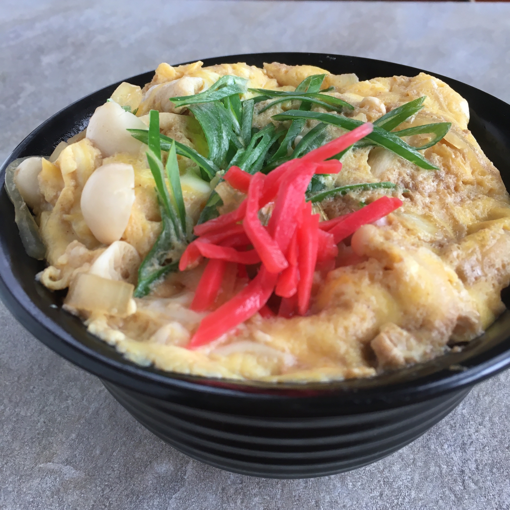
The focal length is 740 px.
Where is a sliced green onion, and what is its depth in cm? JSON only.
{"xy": [374, 135], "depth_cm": 24.2}
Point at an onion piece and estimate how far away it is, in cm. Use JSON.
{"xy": [23, 215], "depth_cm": 24.6}
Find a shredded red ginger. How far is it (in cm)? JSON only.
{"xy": [273, 240], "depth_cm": 20.4}
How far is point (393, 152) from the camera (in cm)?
24.7
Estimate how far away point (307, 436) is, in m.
0.21
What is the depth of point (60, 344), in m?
0.20
